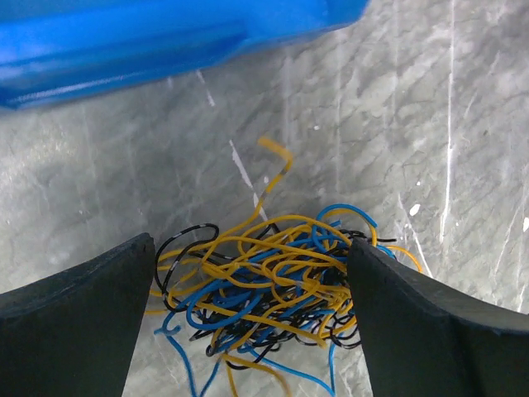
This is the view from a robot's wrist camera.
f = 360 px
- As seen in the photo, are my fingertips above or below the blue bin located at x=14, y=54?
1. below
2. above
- 1
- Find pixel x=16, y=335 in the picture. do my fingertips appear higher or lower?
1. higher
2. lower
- 1
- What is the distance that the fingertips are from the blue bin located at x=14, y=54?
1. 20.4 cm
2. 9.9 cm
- 2
